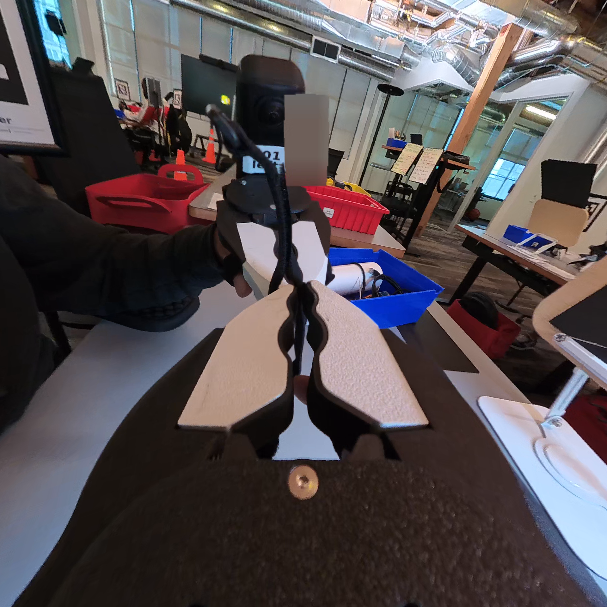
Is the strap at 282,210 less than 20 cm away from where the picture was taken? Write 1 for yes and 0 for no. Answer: 1
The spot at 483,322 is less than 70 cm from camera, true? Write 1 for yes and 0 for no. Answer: 0
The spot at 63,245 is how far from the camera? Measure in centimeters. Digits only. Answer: 32.5
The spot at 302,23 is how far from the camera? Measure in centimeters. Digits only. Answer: 456.7
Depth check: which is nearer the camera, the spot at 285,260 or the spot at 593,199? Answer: spot at 285,260
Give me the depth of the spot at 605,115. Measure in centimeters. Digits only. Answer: 359.8
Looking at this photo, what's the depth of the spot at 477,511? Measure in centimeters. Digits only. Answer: 4.6
